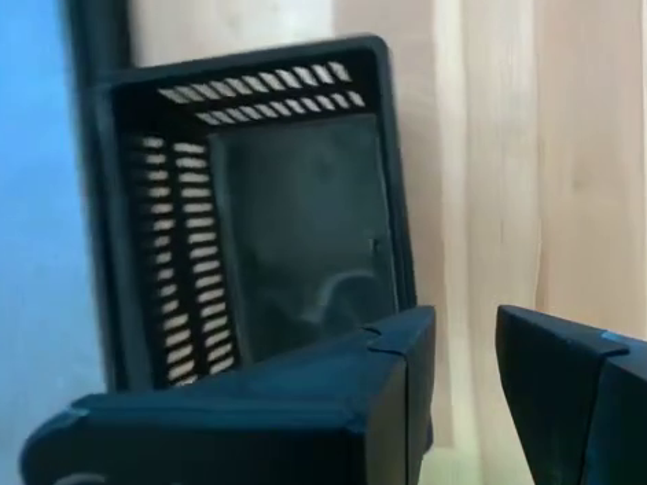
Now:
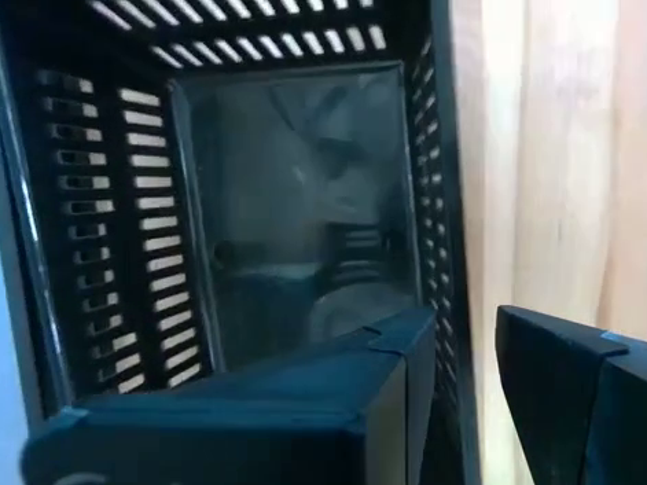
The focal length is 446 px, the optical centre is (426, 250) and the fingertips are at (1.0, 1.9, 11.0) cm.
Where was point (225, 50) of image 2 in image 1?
[249, 112]
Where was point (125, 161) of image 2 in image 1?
[180, 193]
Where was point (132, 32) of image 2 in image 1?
[185, 105]
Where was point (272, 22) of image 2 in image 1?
[281, 93]
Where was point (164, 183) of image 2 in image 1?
[206, 208]
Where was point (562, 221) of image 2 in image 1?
[503, 230]
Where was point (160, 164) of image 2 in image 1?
[203, 194]
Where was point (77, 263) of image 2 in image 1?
[149, 263]
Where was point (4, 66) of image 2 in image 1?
[115, 135]
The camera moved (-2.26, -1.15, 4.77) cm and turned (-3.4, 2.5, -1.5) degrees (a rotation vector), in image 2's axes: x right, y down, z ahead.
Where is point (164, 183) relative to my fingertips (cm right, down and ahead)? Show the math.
In image 1: (206, 208)
Lens distortion: small, but the point shifts too little to triangulate reliably
Estimated depth ≈ 16.4 cm
Right of the camera ≈ -9.8 cm
Down from the camera ≈ -2.5 cm
From the fingertips = (right, down, depth) - fingertips = (-9.8, -2.5, 16.4) - (1.0, 1.9, 11.0) = (-10.8, -4.4, 5.4) cm
If I closed now, would that point be between the fingertips? no
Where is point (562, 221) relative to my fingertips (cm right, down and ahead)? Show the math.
In image 1: (503, 230)
Lens distortion: small
Without the rotation = (503, 230) rotated by (3.4, -2.5, 1.5) degrees = (484, 205)
Disparity in x = 484 - 562 = -78 px
Pixels from centre = 484 - 426 = 58 px
Depth = (focal length · move right - pixels from centre · move ahead) / disparity = (446 · (-2.26) - 58 · 4.77) / (-78) = (-1007.96 - 276.66) / (-78) = -1284.62 / (-78) = 16.5 cm
Right of the camera = (x - centre x) · depth / focal length = (562 - 426) · 16.5 / 446 = 5.0 cm
Down from the camera = (y - centre y) · depth / focal length = (221 - 250) · 16.5 / 446 = -1.1 cm
From the fingertips = (right, down, depth) - fingertips = (5.0, -1.1, 16.5) - (1.0, 1.9, 11.0) = (4.0, -3.0, 5.5) cm
If I closed now, would that point be between the fingertips? no
